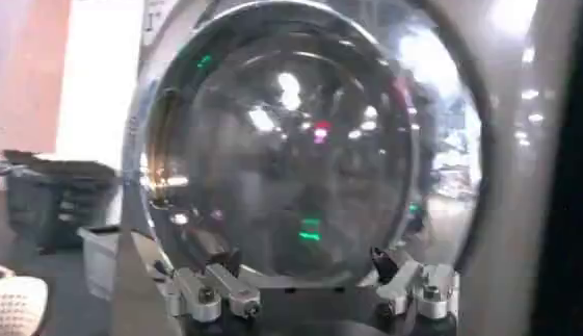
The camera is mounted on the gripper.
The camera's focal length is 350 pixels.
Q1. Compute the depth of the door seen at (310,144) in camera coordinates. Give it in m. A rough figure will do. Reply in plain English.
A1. Relative to the camera, the door seen at (310,144) sits at a depth of 0.51 meters.

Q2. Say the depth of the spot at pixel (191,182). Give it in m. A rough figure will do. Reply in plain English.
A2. The range from the camera to the spot at pixel (191,182) is 0.60 meters.

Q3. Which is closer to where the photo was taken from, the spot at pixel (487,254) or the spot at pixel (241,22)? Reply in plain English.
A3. Between the spot at pixel (487,254) and the spot at pixel (241,22), the one more in the foreground is the spot at pixel (487,254).

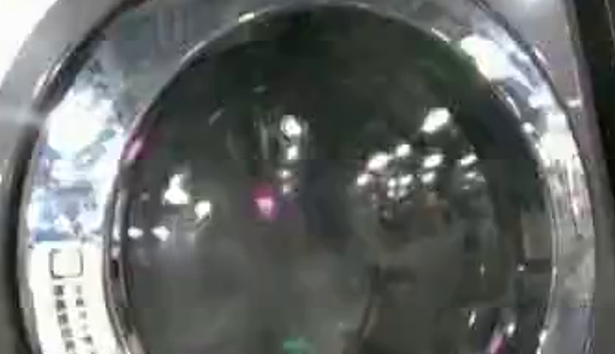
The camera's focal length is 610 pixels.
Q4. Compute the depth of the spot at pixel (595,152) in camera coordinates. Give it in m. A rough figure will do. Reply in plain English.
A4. Relative to the camera, the spot at pixel (595,152) sits at a depth of 0.73 meters.

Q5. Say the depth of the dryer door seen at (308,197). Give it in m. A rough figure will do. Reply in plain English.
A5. The range from the camera to the dryer door seen at (308,197) is 0.59 meters.

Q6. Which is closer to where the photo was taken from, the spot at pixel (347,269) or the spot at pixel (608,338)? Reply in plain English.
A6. Between the spot at pixel (347,269) and the spot at pixel (608,338), the one more in the foreground is the spot at pixel (347,269).

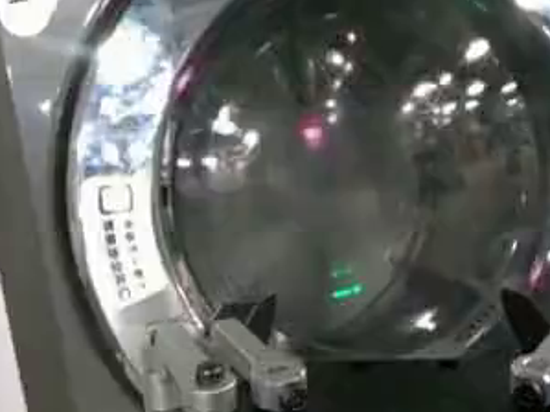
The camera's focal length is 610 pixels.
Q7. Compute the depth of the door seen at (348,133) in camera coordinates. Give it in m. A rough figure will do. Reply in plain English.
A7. Relative to the camera, the door seen at (348,133) sits at a depth of 0.59 meters.

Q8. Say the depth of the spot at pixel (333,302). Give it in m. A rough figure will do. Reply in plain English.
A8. The range from the camera to the spot at pixel (333,302) is 0.59 meters.

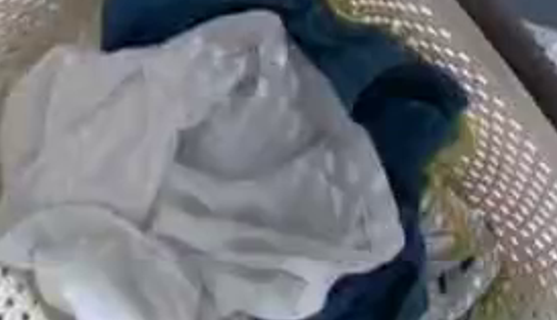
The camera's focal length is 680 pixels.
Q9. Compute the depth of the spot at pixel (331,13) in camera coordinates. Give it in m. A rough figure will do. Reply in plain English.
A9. Relative to the camera, the spot at pixel (331,13) sits at a depth of 0.37 meters.

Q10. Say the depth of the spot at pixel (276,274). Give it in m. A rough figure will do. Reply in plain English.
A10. The range from the camera to the spot at pixel (276,274) is 0.38 meters.

